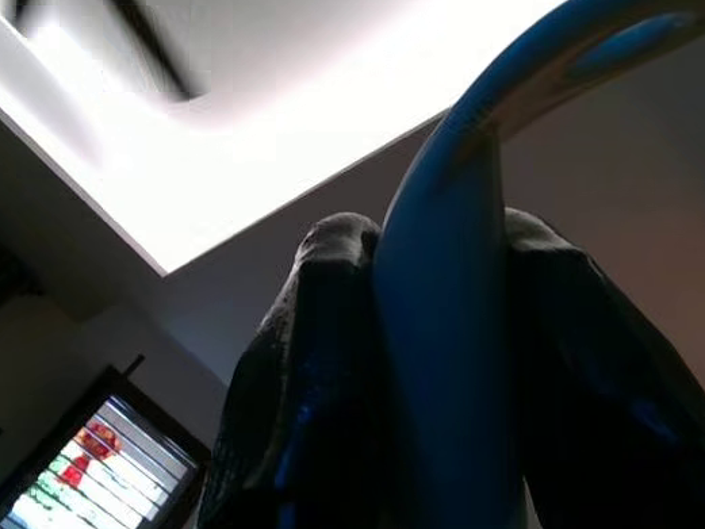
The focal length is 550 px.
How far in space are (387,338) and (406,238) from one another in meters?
0.01

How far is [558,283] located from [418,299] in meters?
0.02

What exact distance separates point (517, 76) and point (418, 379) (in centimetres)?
3.9

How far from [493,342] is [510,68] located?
0.111ft

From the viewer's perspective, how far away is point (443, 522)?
68 mm

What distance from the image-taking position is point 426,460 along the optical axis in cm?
6.8

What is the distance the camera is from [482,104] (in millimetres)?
68

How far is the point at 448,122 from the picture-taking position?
7.2cm

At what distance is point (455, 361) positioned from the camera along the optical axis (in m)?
0.07

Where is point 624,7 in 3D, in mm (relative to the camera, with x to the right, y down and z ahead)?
(31, -29, 60)

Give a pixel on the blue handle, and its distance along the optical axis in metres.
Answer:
(472, 256), 0.069 metres

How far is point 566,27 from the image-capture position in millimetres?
62

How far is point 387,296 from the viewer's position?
70 mm

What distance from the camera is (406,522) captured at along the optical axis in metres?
0.07

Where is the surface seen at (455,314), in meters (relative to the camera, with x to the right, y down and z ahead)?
(0.013, 0.006, 0.068)
